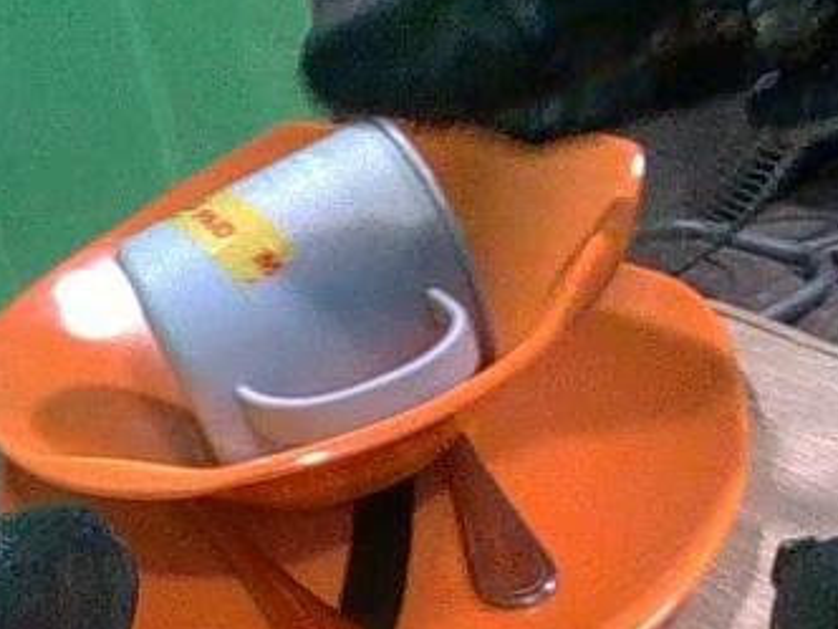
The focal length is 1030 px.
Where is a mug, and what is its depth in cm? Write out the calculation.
Pixel: (311, 306)
Endpoints: (171, 370), (458, 226)
Apparent size = √((458 − 171)² + (370 − 226)²) = 321 px
Physical size ≈ 7.6 cm
Depth = focal length × physical size / apparent size = 1030 × 7.6 / 321 = 24.4 cm
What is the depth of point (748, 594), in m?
0.239
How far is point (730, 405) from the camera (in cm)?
26.2
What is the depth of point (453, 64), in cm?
16.7
